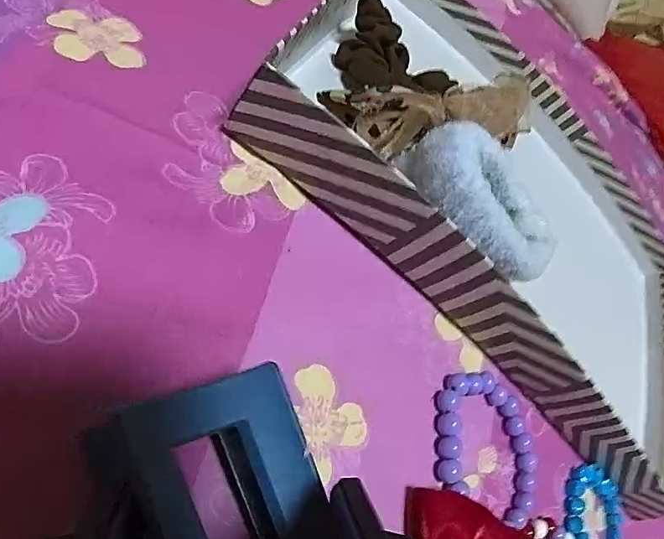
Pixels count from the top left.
Prompt: depth from camera for the point at (32, 486)
Measure in cm. Answer in JSON.
Response: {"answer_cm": 10.6}

Prompt: what is distance of the point at (118, 183) to the camera
Measure in cm. Answer in JSON.
Response: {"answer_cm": 15.6}

Prompt: What is the depth value of the point at (36, 453)? Measure in cm. Answer in JSON.
Response: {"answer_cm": 11.0}

Prompt: Guess how far the point at (269, 406) is from the lens. Measure in cm. Answer in JSON.
Response: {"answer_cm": 12.3}

Prompt: Seen from the camera, which is farther off, the point at (549, 335) or the point at (137, 329)? Answer in JSON.
Response: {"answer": "point at (549, 335)"}

